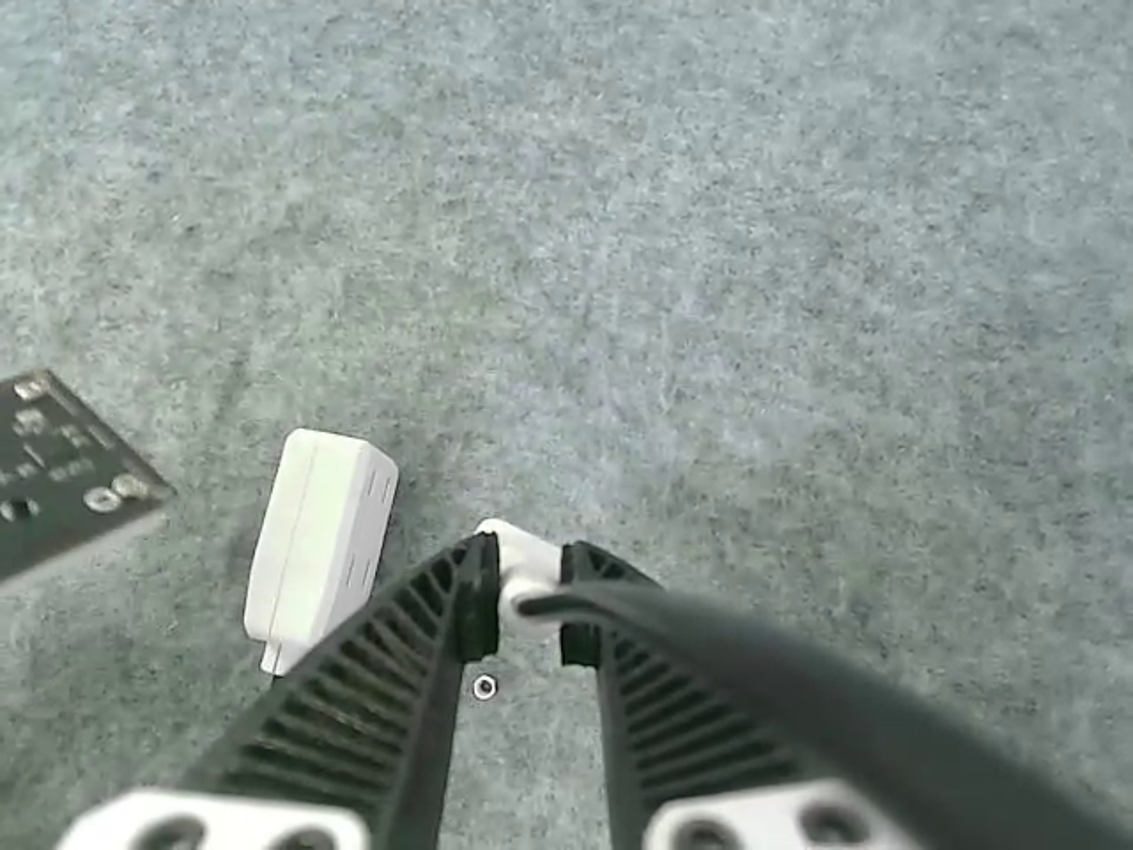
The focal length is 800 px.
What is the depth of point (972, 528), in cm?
20.5
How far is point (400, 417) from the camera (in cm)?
22.5
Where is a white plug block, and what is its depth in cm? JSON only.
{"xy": [321, 528], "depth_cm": 19.3}
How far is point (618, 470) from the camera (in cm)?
21.6
